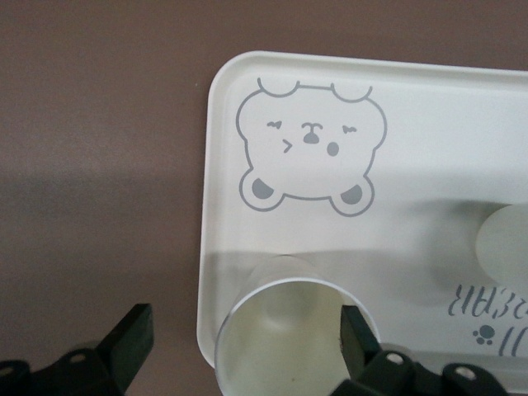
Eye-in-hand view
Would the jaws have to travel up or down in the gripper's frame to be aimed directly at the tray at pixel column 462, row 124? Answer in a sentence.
In the gripper frame, the vertical direction toward the tray at pixel column 462, row 124 is up.
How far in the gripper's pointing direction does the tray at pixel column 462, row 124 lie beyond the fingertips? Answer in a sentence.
The gripper's remaining advance to be level with the tray at pixel column 462, row 124 is 0.067 metres.
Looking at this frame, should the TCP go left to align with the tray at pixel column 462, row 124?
no
